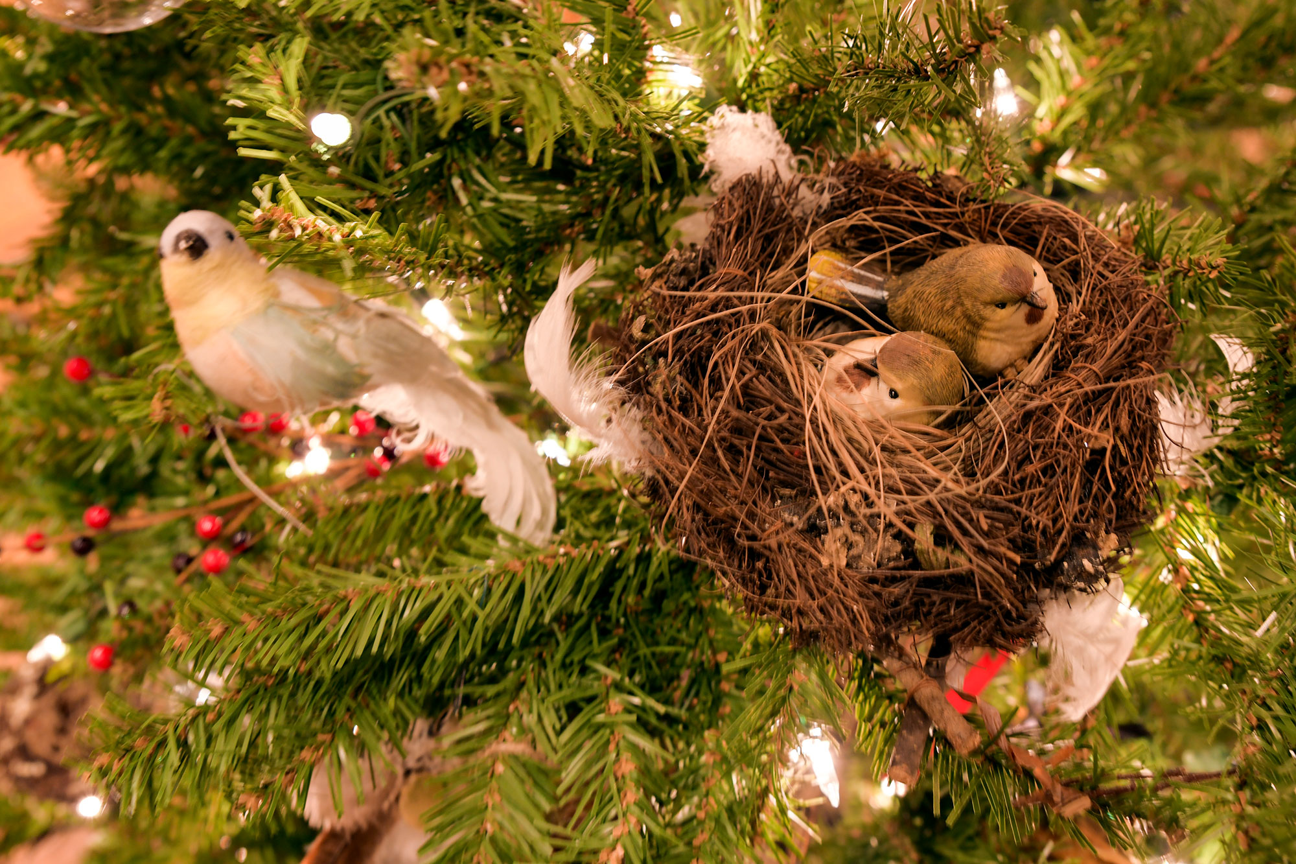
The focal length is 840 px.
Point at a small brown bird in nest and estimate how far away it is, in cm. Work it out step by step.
Pixel: (954, 301)
Opposite edges: (806, 275), (1055, 317)
Size in pixels = √((1055 − 806)² + (317 − 275)²) = 253 px
Physical size ≈ 5.8 cm
Depth = focal length × physical size / size in pixels = 840 × 5.8 / 253 = 19.3 cm
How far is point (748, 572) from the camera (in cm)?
16.4
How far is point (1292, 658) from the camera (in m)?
0.157
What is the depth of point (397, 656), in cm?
18.1
